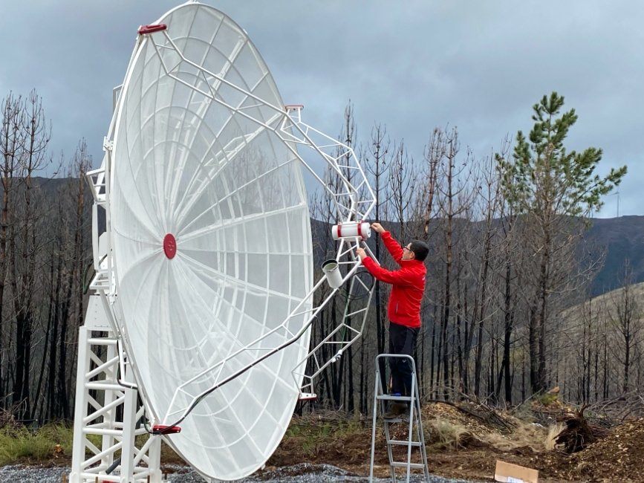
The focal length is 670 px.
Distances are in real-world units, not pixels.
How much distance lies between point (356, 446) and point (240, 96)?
869 cm

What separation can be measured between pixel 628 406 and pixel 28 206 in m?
22.0

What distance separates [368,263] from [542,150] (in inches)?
906

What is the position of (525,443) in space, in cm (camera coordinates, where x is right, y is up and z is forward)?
(447, -443, 1494)

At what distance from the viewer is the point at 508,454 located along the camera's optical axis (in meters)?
13.7

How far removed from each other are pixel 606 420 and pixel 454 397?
6.49 m

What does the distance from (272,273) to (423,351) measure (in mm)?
18224

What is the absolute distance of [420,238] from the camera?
25093 mm

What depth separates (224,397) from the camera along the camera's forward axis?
32.9 feet

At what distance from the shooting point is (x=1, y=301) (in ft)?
75.9

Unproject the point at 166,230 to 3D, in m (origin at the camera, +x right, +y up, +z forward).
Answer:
(-2.21, 0.15, 9.55)

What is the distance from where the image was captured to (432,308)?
1277 inches

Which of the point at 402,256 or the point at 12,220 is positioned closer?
the point at 402,256

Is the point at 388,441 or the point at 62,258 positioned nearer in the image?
the point at 388,441

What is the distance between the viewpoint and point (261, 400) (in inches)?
421

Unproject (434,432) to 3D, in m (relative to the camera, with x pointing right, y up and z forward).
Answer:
(2.55, -4.31, 15.31)

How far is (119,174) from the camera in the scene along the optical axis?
739cm

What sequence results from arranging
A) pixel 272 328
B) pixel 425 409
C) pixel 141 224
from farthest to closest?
1. pixel 425 409
2. pixel 272 328
3. pixel 141 224

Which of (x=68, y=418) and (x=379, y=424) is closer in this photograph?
(x=379, y=424)

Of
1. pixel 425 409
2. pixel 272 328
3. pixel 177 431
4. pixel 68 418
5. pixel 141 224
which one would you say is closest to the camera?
pixel 177 431

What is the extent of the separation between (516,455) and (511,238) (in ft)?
44.3

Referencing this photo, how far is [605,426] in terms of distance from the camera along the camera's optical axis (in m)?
16.4

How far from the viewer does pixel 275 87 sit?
37.9 feet
